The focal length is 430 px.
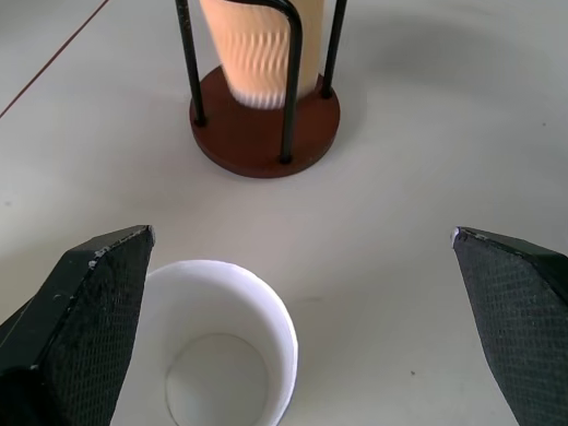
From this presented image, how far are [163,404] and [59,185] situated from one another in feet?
0.489

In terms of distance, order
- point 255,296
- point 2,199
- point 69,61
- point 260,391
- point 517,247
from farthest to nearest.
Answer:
point 69,61 > point 2,199 > point 260,391 > point 255,296 > point 517,247

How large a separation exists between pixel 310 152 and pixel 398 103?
8.2cm

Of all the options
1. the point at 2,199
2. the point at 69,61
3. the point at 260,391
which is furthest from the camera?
the point at 69,61

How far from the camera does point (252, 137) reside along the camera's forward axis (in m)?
0.275

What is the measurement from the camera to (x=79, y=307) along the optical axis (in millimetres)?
64

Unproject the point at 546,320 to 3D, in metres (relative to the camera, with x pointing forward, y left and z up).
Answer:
(0.071, -0.042, -0.017)

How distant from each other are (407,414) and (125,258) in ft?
0.636

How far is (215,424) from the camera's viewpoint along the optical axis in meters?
0.207

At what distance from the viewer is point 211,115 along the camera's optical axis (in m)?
0.280

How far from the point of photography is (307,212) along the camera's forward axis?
0.877 ft

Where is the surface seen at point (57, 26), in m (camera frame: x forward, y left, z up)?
(0.323, 0.176, 0.145)

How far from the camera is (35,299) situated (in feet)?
0.209

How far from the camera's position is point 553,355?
0.070m

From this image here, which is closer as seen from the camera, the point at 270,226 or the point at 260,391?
the point at 260,391

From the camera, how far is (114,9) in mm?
336

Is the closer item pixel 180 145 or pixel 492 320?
pixel 492 320

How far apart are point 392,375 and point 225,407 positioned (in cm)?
8.8

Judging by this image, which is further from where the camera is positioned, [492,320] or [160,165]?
[160,165]

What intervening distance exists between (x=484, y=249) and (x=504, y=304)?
12mm

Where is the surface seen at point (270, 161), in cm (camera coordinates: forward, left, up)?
(26.8, 0.9, 3.2)

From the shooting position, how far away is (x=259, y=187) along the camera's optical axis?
0.273 m

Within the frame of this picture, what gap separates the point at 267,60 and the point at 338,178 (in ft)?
0.289
